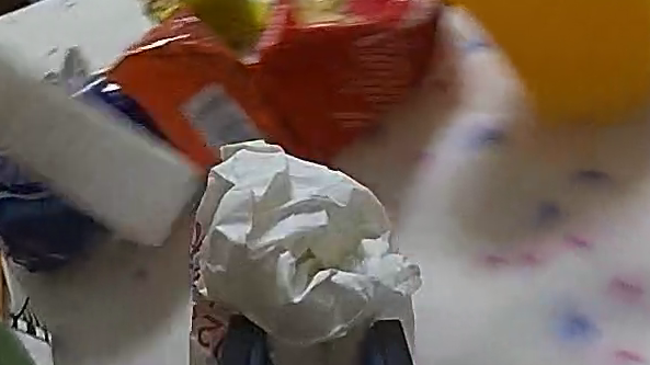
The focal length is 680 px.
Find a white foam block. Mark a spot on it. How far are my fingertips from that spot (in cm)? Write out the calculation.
Where the fingertips would meet: pixel (313, 351), depth ~ 12.9 cm
White foam block: pixel (95, 159), depth ~ 19.2 cm
Ahead = object depth - fingertip depth = 19.2 - 12.9 = 6.3 cm
Right of the fingertips ~ -6.3 cm
Down from the fingertips ~ -3.8 cm
Total distance = sqrt(ahead**2 + right**2 + down**2) = sqrt(6.3**2 + (-6.3)**2 + (-3.8)**2) = 9.7 cm
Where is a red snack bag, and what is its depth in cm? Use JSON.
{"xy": [351, 25], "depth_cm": 19.5}
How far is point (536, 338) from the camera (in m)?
0.15
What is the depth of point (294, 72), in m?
0.21
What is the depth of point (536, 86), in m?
0.18
